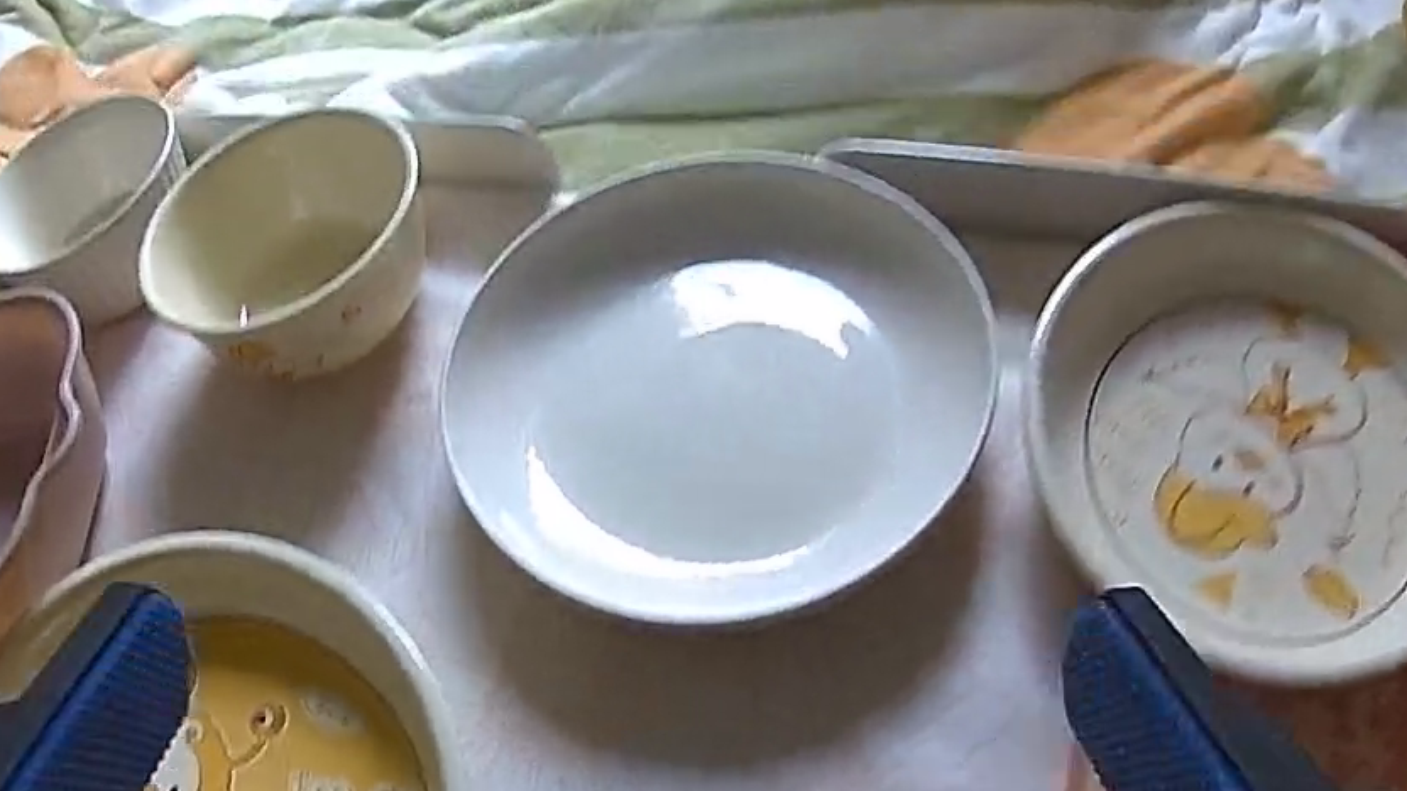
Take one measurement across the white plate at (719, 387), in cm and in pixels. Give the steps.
Real size ≈ 18.6 cm
Opposite edges: (441, 402), (999, 381)
Size in the image = √((999 − 441)² + (402 − 381)²) = 558 px
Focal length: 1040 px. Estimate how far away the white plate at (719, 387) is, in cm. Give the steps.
Distance = focal length × real size ÷ size in the image = 1040 × 18.6 ÷ 558 = 34.7 cm
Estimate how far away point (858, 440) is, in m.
0.336
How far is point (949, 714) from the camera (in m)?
0.275
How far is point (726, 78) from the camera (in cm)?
69.5
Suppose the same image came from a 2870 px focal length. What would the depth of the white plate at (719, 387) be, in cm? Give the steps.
Distance = focal length × real size ÷ size in the image = 2870 × 18.6 ÷ 558 = 95.7 cm
